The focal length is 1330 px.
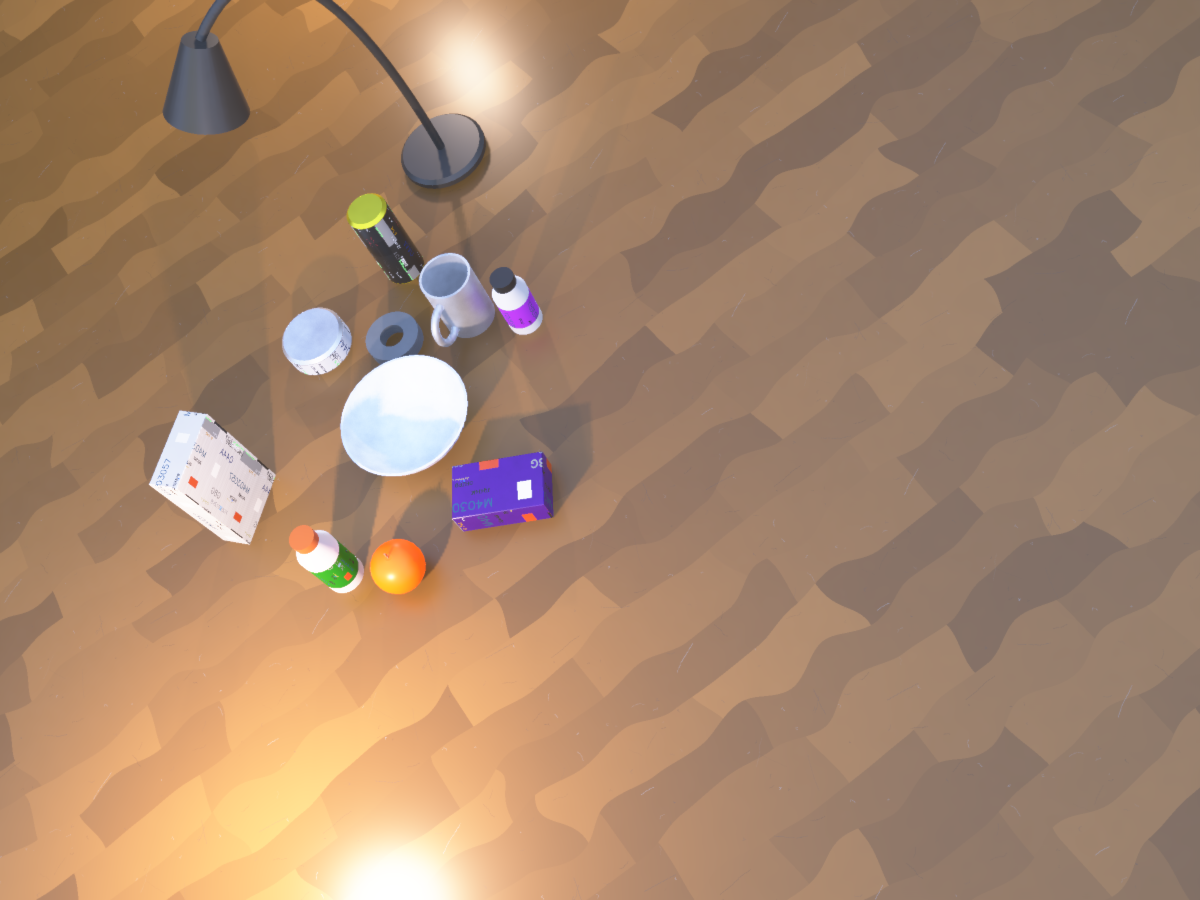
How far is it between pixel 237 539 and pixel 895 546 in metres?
0.783

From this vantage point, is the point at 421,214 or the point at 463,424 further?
the point at 421,214

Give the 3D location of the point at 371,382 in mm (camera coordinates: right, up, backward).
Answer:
(-281, 83, -1633)

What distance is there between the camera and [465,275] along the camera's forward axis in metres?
1.657

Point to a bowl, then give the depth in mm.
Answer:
(404, 416), 1642 mm

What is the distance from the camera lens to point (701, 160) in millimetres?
1701

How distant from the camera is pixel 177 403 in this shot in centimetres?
174.8

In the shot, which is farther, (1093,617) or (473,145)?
(473,145)

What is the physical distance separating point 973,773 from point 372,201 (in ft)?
3.144

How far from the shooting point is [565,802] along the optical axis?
4.539 feet

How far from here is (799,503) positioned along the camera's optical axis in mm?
1462

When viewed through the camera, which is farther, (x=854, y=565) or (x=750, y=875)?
(x=854, y=565)

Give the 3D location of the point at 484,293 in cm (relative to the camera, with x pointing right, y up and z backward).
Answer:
(-14.3, 19.4, -164.7)

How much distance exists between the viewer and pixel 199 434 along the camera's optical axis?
1.503m

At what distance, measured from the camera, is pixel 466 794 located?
1.415 m

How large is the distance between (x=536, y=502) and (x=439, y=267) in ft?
1.113

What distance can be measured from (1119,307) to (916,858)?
0.642 metres

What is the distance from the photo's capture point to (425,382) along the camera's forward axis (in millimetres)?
1638
